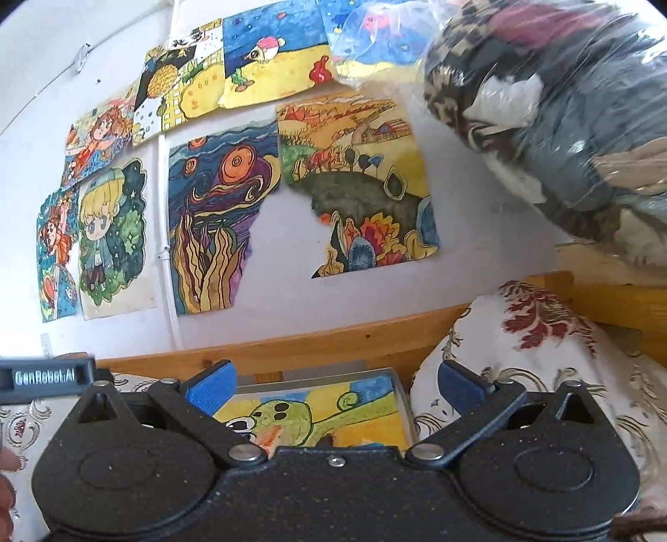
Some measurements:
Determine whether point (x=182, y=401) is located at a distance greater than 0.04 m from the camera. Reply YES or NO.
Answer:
YES
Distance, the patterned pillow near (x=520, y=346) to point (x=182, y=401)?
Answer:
Approx. 0.321 m
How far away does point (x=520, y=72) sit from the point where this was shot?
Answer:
Approx. 0.241 m
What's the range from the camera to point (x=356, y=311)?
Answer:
Approx. 0.568 m
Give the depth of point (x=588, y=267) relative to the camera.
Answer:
Approx. 0.399 m
